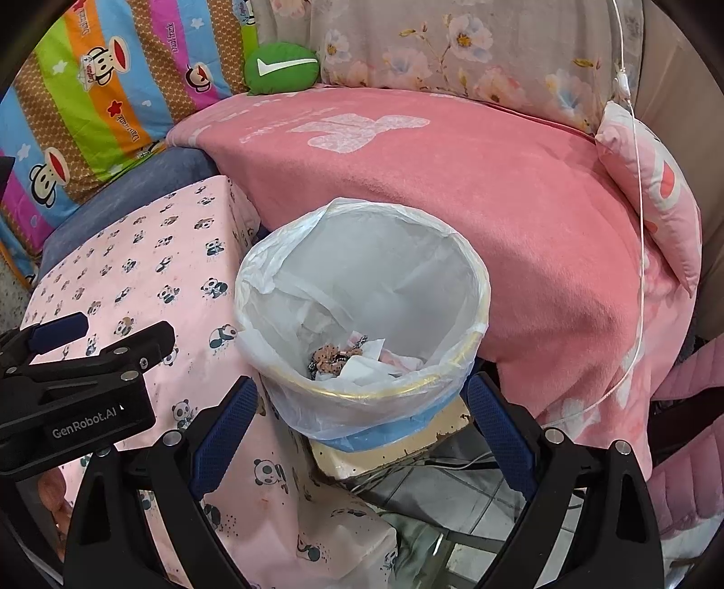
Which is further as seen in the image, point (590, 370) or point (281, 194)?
point (281, 194)

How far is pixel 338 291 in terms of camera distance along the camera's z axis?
1.393ft

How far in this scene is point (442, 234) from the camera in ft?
0.991

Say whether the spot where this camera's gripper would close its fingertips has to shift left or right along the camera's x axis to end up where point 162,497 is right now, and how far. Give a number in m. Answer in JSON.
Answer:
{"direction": "left", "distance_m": 0.053}

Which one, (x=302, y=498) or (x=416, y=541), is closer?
(x=302, y=498)

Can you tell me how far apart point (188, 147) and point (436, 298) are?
3.097ft

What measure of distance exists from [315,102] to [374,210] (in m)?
0.646

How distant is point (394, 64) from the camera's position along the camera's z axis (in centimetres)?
73.0

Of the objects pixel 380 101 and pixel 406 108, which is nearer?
pixel 406 108

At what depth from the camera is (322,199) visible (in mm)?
422

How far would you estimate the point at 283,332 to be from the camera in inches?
12.52

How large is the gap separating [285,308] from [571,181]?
493mm

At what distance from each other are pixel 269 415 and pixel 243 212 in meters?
0.505

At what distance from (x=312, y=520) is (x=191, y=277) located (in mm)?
295

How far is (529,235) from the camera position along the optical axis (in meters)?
0.267

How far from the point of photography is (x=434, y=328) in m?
0.381

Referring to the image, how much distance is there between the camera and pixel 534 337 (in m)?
0.298

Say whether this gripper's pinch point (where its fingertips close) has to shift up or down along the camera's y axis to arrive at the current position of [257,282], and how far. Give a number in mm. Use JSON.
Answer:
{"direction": "up", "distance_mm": 59}

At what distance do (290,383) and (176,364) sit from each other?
0.127 meters

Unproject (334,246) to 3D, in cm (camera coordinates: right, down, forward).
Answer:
(-3.9, -7.8, 36.4)

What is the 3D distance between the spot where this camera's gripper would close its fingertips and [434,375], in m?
0.085

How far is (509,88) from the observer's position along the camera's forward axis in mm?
567

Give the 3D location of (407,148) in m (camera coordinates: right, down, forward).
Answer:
(0.070, -0.253, 0.401)

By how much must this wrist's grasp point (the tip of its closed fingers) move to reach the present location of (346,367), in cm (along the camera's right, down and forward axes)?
(-2.3, 4.2, 22.5)

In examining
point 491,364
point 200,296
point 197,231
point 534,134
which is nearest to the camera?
point 200,296

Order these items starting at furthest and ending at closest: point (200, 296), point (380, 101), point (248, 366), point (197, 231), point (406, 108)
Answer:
1. point (380, 101)
2. point (406, 108)
3. point (197, 231)
4. point (200, 296)
5. point (248, 366)

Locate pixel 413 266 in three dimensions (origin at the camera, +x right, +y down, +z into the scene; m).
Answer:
(0.066, -0.052, 0.368)
